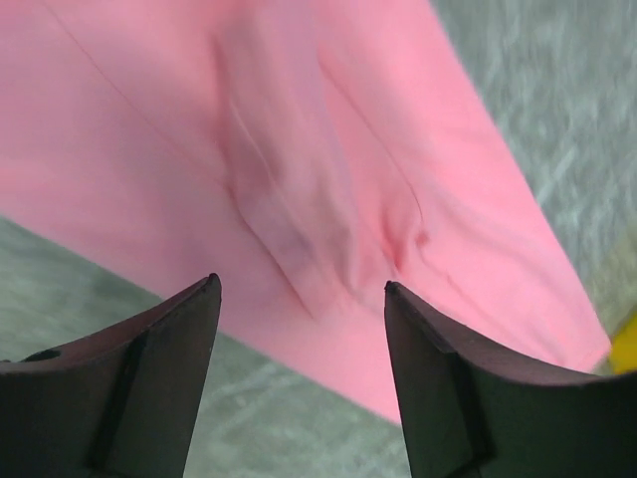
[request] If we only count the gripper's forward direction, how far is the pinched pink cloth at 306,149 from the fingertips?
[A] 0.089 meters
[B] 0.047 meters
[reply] A
